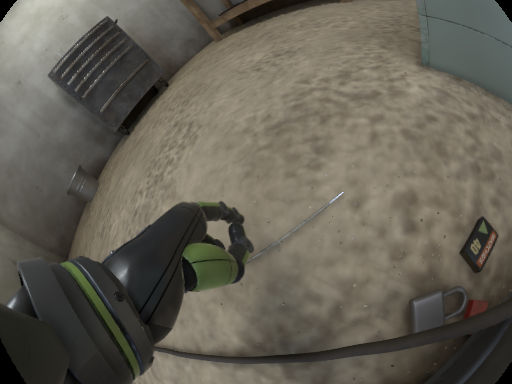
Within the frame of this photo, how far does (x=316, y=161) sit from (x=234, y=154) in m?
0.17

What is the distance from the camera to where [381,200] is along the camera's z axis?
0.606ft

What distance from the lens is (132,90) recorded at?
3.676ft

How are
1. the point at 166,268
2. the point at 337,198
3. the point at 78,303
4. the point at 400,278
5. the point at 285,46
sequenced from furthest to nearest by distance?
the point at 285,46
the point at 337,198
the point at 400,278
the point at 166,268
the point at 78,303

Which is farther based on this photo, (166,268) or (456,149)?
(456,149)

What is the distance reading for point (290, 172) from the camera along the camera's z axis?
0.889 feet

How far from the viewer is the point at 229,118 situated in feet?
1.45

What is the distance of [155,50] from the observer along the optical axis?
1.41m

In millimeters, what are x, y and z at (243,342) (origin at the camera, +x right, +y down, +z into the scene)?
(-16, 194, 183)

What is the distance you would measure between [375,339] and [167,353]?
33.3 centimetres

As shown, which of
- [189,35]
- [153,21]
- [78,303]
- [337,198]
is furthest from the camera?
[189,35]

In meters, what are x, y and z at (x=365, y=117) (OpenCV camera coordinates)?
(0.176, -0.119, 0.244)

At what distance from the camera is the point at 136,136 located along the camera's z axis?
1.03m

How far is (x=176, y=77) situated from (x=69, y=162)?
1.38m

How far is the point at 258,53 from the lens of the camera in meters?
0.62

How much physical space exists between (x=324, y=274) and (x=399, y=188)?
0.450 feet

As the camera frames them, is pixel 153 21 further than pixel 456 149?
Yes

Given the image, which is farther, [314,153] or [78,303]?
[314,153]

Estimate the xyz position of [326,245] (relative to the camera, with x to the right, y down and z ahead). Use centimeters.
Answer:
(8.2, 6.2, 19.8)

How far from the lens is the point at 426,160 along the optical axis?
0.17 m

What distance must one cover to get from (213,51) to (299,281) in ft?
5.58

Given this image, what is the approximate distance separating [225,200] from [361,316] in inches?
10.35

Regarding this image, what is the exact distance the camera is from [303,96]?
34.0 cm
